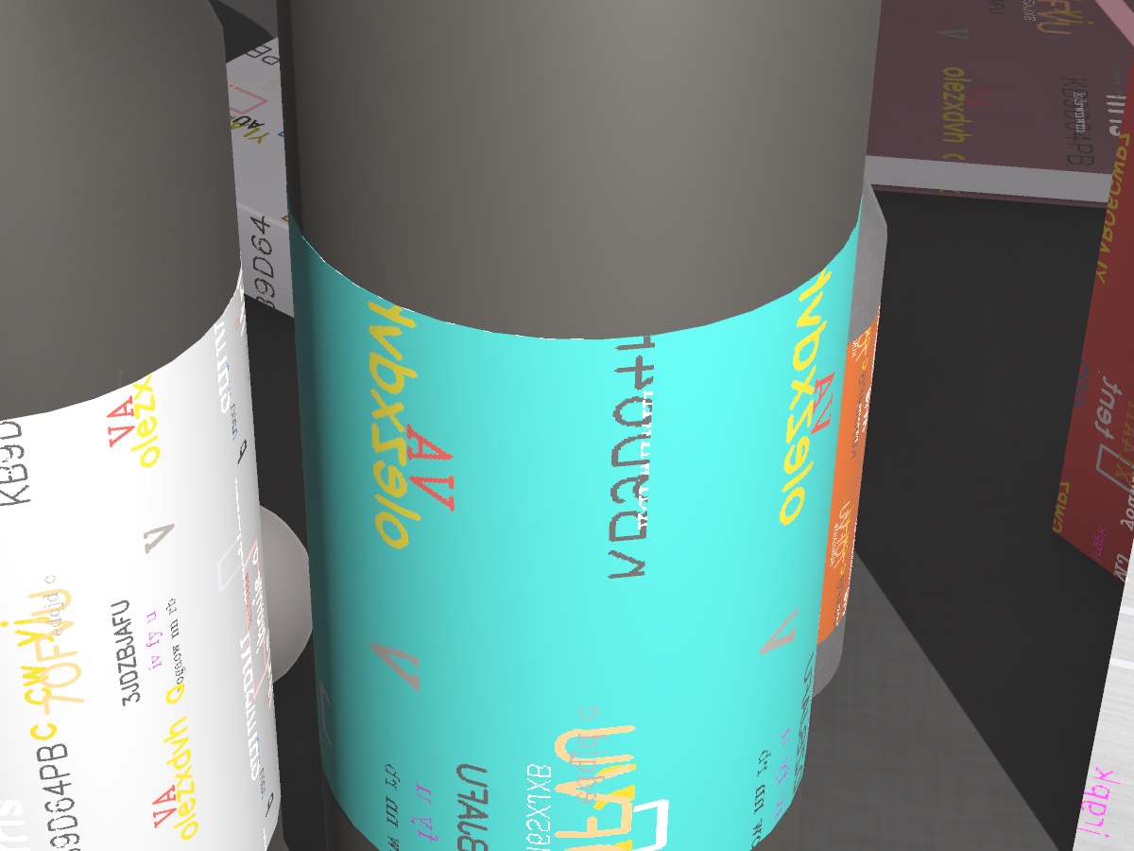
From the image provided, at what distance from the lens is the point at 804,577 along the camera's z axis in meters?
0.40

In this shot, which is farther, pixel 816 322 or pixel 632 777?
pixel 632 777

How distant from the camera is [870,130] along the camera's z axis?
68.2cm

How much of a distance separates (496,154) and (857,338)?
0.15 meters

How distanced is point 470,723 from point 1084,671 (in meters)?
0.18

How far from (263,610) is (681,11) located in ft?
0.44

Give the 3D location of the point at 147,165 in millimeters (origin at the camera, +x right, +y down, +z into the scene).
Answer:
(-56, -34, 325)

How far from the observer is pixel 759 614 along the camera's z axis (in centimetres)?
38.7

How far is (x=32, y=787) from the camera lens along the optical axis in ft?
1.22

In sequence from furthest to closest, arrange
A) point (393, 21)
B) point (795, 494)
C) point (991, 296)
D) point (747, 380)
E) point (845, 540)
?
point (991, 296) > point (845, 540) > point (795, 494) > point (747, 380) > point (393, 21)

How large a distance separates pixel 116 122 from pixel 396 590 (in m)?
0.10

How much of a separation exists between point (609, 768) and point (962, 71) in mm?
372

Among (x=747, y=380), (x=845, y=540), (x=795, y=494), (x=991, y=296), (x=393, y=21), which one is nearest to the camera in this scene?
(x=393, y=21)

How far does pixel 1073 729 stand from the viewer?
1.657 ft

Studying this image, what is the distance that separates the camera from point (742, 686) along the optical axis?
0.39 meters

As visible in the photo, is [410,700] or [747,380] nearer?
[747,380]

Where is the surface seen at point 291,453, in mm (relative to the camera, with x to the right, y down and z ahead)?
(-65, 7, 577)

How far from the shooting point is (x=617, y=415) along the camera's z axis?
0.35m

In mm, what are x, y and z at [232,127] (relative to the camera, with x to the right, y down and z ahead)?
(-88, -78, 646)

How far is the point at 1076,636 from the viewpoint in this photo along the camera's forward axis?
1.734 ft

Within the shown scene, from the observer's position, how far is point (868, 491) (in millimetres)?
569

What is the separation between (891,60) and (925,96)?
0.02 metres

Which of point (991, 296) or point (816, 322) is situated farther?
point (991, 296)
